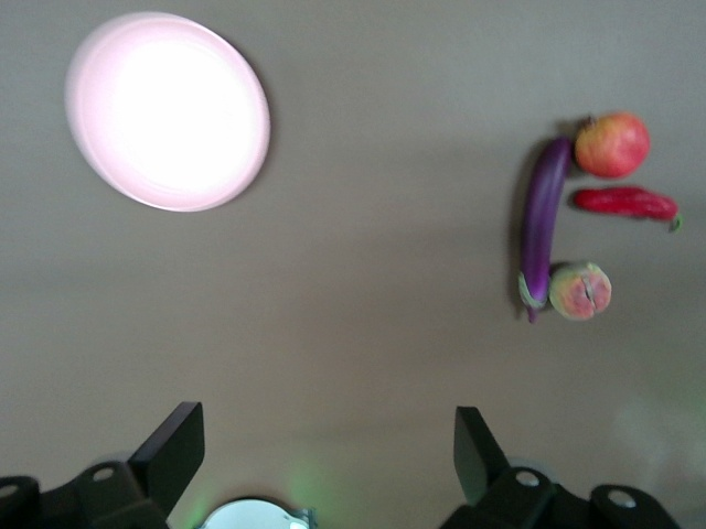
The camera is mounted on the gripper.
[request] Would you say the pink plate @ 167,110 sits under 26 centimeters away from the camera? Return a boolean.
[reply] False
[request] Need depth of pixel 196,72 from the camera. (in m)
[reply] 0.460 meters.
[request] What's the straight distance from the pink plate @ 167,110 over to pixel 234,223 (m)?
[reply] 0.143 meters.
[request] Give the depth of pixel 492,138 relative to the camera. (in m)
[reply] 0.532 meters.
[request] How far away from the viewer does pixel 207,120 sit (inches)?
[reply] 18.8 inches.
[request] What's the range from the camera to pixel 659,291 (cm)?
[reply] 64.2 centimeters.
